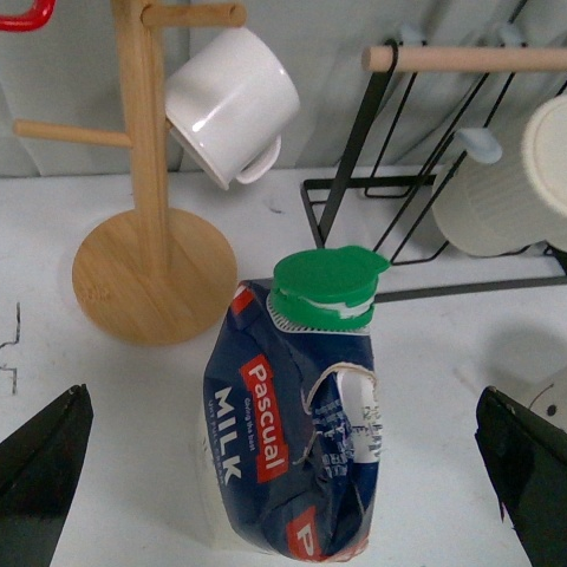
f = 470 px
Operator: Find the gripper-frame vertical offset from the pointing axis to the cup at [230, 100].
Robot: 31 mm up
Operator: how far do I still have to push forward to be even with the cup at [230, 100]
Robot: ~197 mm
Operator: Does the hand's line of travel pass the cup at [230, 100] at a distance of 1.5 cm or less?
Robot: No
